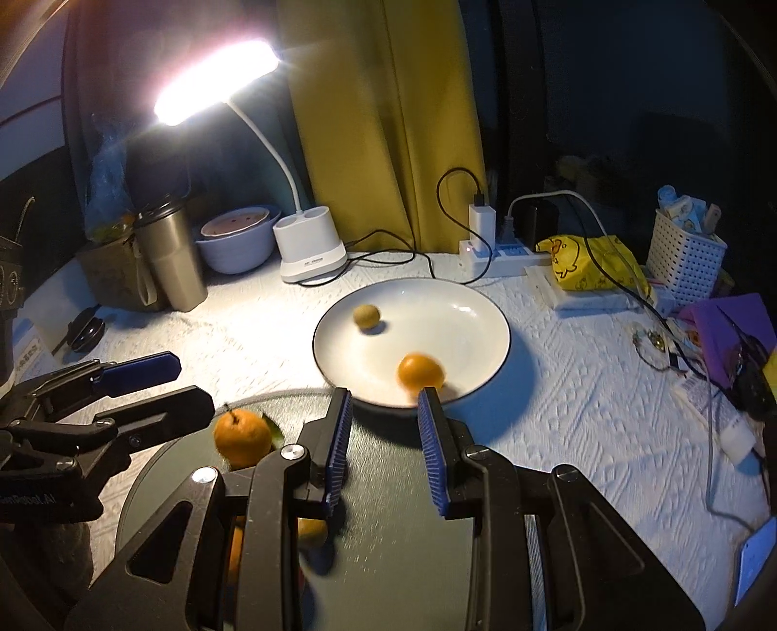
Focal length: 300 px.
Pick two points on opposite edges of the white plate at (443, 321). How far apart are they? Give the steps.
True span ≈ 17.5 cm
Opposite edges: (315, 359), (508, 325)
Span in the image = sqrt((508 - 315)^2 + (359 - 325)^2) = 196 px
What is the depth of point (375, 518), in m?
0.159
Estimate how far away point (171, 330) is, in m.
0.341
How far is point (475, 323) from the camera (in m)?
0.287
